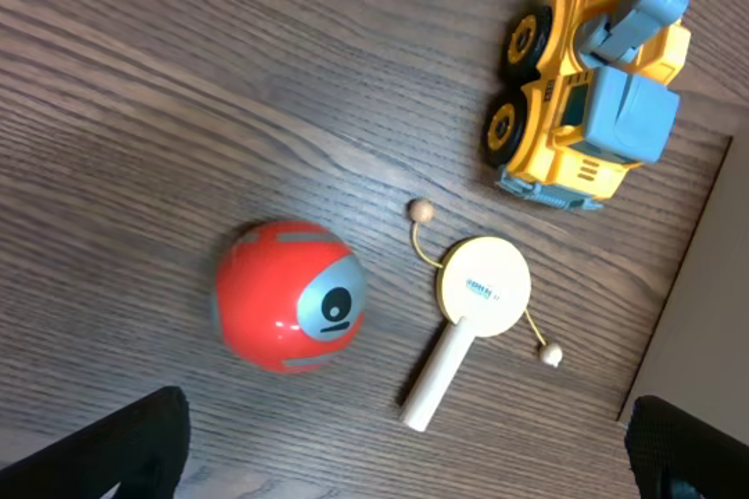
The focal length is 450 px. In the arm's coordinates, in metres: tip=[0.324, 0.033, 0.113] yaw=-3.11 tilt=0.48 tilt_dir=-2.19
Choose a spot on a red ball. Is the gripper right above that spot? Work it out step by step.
Red ball: at (290, 283)
Spot straight below the gripper: (349, 326)
Offset right in the image ≈ -0.020 m
Offset up in the image ≈ 0.018 m
Image right, in the arm's axes = (cos(yaw), sin(yaw)) = (cos(-3.11), sin(-3.11)) = (-1.000, -0.032)
Image up, in the arm's axes = (-sin(yaw), cos(yaw)) = (0.032, -1.000)
Move = offset right * image right + offset up * image up = -0.020 * (-1.000, -0.032) + 0.018 * (0.032, -1.000) = (0.021, -0.017) m
Goal = tip + move = (0.324, 0.033) + (0.021, -0.017) = (0.345, 0.016) m
Distance to move = sqrt(0.021^2 + (-0.017)^2) = 0.027 m
Lined up (within 0.02 m)? 0.027 >= 0.02, so no
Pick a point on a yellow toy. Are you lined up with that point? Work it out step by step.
Yellow toy: at (580, 125)
Spot straight below the gripper: (349, 326)
Offset right in the image ≈ 0.089 m
Offset up in the image ≈ 0.077 m
Image right, in the arm's axes = (cos(yaw), sin(yaw)) = (cos(-3.11), sin(-3.11)) = (-1.000, -0.032)
Image up, in the arm's axes = (-sin(yaw), cos(yaw)) = (0.032, -1.000)
Move = offset right * image right + offset up * image up = 0.089 * (-1.000, -0.032) + 0.077 * (0.032, -1.000) = (-0.087, -0.080) m
Goal = tip + move = (0.324, 0.033) + (-0.087, -0.080) = (0.237, -0.047) m
Distance to move = sqrt((-0.087)^2 + (-0.080)^2) = 0.118 m
Lined up (within 0.02 m)? 0.118 >= 0.02, so no
